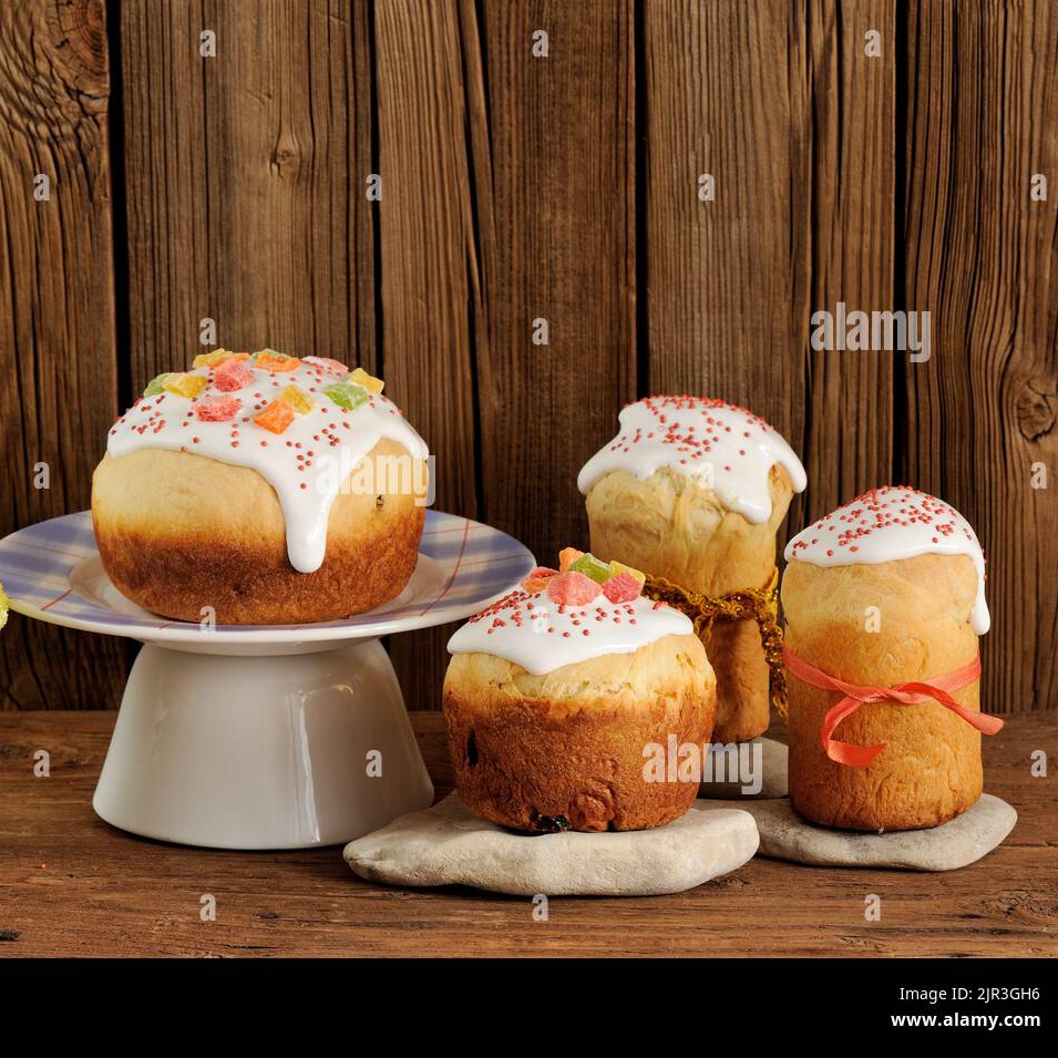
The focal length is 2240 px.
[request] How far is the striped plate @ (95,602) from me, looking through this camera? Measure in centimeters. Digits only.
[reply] 100.3
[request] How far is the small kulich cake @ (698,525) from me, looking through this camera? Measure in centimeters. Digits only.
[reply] 98.3
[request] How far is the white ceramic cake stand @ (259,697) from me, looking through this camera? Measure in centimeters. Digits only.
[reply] 98.9
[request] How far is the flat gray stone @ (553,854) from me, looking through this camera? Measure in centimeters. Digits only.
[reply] 91.1
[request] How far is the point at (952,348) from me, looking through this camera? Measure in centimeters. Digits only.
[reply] 112.4
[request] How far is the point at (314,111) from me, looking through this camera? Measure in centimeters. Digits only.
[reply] 111.7
